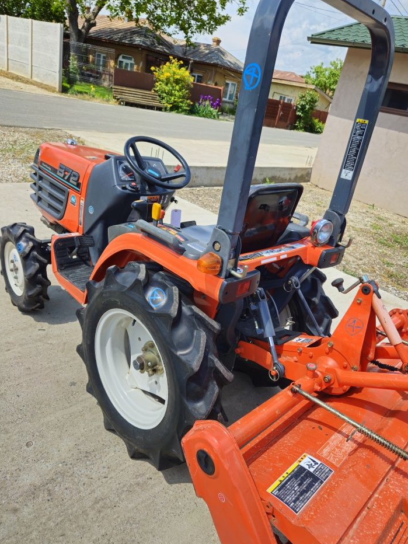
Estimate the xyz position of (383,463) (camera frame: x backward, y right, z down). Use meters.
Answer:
(-1.68, 0.72, 0.76)

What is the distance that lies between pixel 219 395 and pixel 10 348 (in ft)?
5.52

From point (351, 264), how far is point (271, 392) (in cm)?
344

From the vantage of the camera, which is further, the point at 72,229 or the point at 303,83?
the point at 303,83

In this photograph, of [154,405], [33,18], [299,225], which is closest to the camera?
[154,405]

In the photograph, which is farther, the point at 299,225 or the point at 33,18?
the point at 33,18

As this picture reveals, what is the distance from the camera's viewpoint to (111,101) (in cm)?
1954

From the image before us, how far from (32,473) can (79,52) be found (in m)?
23.3

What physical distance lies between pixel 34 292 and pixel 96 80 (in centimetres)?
2176

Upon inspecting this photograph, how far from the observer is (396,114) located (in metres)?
9.24

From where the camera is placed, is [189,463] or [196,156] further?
[196,156]

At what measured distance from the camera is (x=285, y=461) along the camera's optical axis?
1.63 metres

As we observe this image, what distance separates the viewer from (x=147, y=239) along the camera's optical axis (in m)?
2.10

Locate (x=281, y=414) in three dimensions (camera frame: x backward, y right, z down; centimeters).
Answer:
(-174, 32, 58)

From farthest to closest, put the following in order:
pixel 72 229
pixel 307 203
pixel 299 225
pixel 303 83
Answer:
pixel 303 83, pixel 307 203, pixel 72 229, pixel 299 225

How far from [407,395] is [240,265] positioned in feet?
3.42

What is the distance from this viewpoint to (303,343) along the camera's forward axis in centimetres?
216

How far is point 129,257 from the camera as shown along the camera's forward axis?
93.9 inches

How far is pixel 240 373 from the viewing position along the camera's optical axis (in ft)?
9.99

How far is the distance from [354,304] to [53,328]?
85.3 inches

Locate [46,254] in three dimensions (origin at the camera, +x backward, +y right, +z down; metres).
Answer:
(-3.20, -1.18, -0.13)

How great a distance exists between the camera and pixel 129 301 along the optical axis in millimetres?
1977

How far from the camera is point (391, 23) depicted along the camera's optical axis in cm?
187
